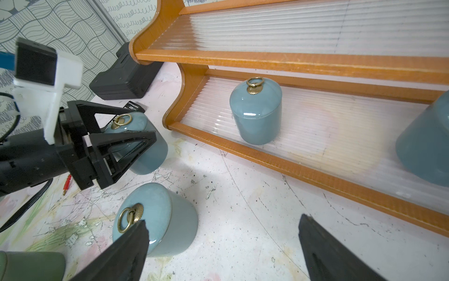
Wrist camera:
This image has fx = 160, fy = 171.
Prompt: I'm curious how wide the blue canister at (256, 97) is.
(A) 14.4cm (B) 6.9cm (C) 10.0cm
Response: (B) 6.9cm

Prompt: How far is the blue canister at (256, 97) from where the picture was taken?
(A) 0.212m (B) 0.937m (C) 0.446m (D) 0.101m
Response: (A) 0.212m

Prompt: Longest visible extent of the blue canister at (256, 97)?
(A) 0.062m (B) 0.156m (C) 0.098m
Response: (C) 0.098m

